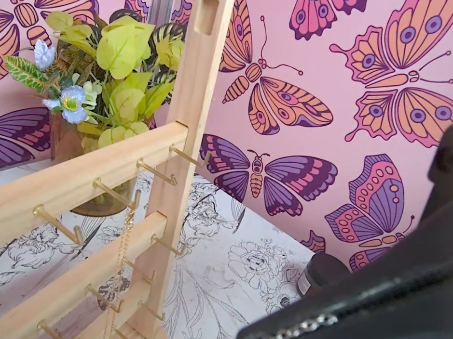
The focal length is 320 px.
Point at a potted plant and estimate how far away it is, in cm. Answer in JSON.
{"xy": [103, 77], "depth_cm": 50.0}
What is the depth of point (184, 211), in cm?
31.1
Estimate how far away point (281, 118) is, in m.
0.66
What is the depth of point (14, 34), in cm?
52.9
